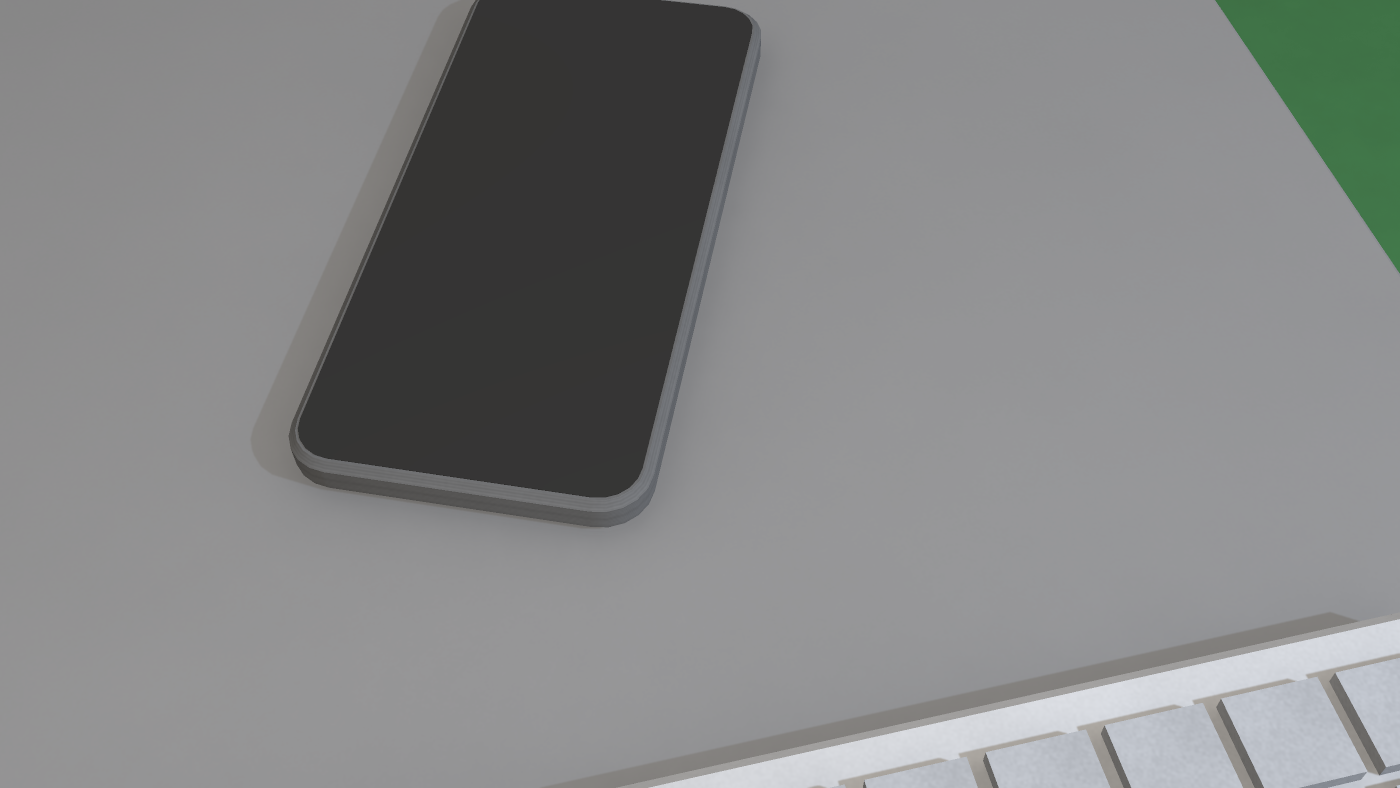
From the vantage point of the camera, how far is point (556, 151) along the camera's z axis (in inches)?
12.68

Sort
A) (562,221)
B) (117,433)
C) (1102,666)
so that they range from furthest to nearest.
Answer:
(562,221), (117,433), (1102,666)

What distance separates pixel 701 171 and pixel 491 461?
0.083 metres

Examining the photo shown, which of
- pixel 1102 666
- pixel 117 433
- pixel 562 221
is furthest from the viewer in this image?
pixel 562 221

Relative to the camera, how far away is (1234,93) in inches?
13.49

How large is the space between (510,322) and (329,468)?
0.147 feet

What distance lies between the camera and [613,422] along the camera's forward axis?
0.913ft

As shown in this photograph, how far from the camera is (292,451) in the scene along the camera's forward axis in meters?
0.277

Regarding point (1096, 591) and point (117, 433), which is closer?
point (1096, 591)

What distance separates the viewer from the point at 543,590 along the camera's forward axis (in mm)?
267

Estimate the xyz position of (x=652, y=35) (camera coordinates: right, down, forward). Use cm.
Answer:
(-1.1, -8.1, 34.5)

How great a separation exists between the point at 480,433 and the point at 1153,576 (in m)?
0.122

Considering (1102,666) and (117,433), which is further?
(117,433)

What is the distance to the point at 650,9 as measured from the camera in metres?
0.350

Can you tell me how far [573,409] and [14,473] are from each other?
4.13 inches

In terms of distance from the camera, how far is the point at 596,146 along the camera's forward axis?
323 mm

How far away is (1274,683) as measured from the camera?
0.782 feet

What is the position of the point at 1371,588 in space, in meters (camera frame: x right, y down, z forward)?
(0.117, 0.034, 0.265)

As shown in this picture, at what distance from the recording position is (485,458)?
0.898 ft

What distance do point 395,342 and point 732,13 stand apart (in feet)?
0.384

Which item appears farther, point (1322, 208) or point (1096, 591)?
point (1322, 208)

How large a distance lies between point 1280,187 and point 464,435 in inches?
7.11

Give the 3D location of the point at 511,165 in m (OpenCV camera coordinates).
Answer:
(-0.040, -0.048, 0.320)
